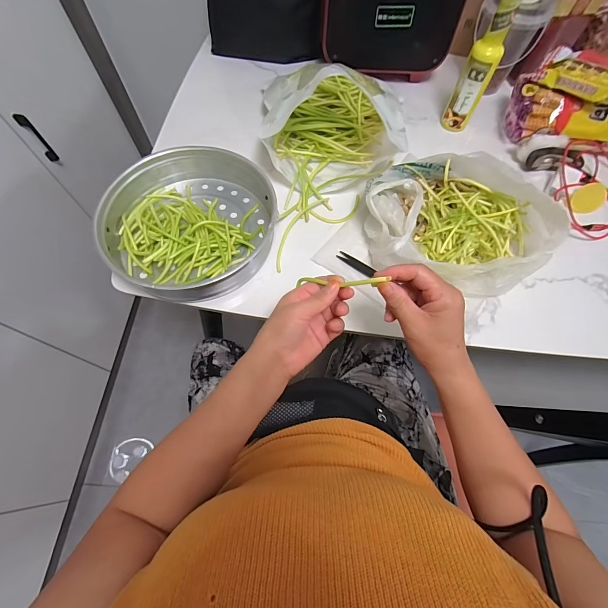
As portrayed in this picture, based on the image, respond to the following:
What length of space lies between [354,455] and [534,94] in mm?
712

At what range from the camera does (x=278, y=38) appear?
2.239ft

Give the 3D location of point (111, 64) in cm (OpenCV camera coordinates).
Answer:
(-58.2, -72.6, 96.6)

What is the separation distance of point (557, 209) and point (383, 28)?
48.1 centimetres

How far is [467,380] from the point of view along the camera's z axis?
31.0 centimetres

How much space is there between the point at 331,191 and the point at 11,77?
72.6 centimetres

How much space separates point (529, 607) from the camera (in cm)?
17.7

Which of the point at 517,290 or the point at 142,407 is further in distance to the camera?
the point at 142,407

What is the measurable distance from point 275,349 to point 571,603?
28.1 centimetres

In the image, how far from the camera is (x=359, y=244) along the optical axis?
525mm

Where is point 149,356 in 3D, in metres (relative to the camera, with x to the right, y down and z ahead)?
(-0.576, 0.196, 1.191)

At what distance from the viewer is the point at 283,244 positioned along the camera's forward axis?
1.711 feet

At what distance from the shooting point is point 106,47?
93.0 cm

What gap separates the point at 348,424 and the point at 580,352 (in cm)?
41.7

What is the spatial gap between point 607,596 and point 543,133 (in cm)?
65.0

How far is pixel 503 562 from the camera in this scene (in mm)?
208

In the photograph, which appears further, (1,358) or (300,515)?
(1,358)

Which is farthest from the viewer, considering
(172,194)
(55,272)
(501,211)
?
(55,272)

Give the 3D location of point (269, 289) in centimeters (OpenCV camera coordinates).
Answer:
(-5.4, -2.2, 50.0)

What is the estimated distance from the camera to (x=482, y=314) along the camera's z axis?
1.553 ft

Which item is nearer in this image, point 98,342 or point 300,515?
point 300,515

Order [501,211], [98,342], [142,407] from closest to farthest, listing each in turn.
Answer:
[501,211]
[98,342]
[142,407]

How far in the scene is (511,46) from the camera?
25.21 inches
